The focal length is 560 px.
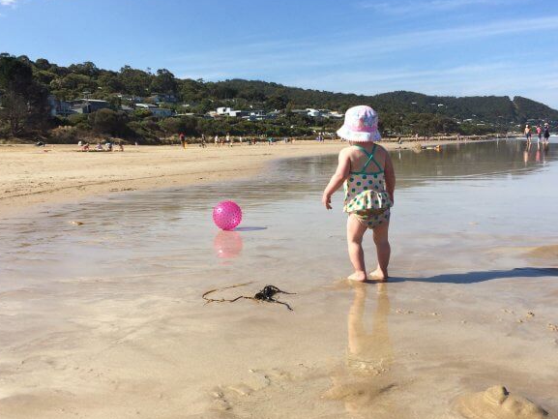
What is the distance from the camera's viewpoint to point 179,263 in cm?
557

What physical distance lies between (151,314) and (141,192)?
33.8 feet

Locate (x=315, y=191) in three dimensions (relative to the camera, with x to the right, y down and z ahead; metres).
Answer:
(0.87, -0.43, 13.37)

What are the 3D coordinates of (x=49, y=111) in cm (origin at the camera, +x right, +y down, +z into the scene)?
(-2396, -1019, 5891)

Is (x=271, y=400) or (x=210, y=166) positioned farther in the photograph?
(x=210, y=166)

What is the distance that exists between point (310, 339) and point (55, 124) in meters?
60.4

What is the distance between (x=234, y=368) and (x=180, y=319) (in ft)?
3.04

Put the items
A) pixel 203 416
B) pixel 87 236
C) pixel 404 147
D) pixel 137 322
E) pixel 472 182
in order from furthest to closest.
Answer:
pixel 404 147 → pixel 472 182 → pixel 87 236 → pixel 137 322 → pixel 203 416

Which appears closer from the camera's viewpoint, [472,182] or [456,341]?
[456,341]

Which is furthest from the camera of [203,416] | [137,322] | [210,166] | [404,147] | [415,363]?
[404,147]

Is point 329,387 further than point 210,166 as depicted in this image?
No

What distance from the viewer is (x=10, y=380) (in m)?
2.76

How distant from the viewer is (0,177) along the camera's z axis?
17486 millimetres

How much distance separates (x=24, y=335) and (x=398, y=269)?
10.8 feet

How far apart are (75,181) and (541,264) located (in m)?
14.2

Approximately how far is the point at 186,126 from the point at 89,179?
5742cm

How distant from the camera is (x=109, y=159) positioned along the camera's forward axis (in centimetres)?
2898

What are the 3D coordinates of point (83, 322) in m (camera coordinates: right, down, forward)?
(-1.29, 0.74, 3.68)

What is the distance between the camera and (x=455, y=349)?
3.16 m

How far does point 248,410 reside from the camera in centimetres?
245

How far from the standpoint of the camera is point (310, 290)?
4506 millimetres

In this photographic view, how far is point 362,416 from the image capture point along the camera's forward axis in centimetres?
238

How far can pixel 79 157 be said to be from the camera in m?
30.4
